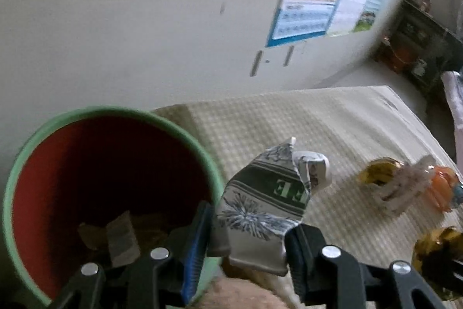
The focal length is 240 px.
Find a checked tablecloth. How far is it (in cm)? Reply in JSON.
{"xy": [326, 128], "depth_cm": 36.8}
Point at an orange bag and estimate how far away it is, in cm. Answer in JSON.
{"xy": [443, 183], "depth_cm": 30.6}
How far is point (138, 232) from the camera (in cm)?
31.6
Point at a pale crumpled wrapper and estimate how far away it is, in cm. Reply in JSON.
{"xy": [404, 186], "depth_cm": 26.5}
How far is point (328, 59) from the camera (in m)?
1.097
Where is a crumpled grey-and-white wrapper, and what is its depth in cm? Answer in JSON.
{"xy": [268, 207], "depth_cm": 10.2}
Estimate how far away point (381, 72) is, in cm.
188.9
